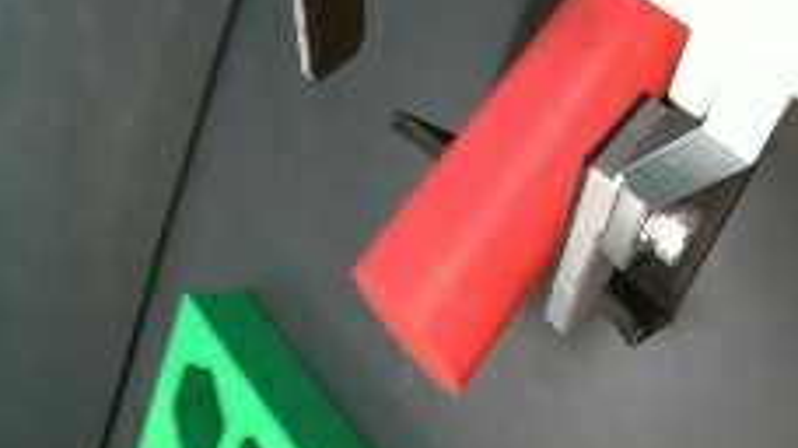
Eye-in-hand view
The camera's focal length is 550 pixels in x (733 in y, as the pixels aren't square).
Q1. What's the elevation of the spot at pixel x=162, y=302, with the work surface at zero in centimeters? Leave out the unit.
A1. 0.0

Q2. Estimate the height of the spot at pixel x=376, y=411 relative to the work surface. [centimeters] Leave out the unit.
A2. 0.0

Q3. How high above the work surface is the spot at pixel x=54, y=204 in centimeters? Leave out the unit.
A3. 6.7

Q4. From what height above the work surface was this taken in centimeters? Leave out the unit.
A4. 27.1

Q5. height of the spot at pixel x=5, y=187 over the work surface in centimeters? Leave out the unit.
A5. 9.3

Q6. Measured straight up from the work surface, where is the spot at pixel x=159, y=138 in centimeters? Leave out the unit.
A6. 2.3

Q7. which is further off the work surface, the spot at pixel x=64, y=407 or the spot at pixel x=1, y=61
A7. spot at pixel x=1, y=61

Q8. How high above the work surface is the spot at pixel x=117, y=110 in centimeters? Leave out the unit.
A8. 4.8

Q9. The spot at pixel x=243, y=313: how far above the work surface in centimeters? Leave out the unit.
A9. 1.6

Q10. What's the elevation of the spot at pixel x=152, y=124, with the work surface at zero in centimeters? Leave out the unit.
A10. 2.9

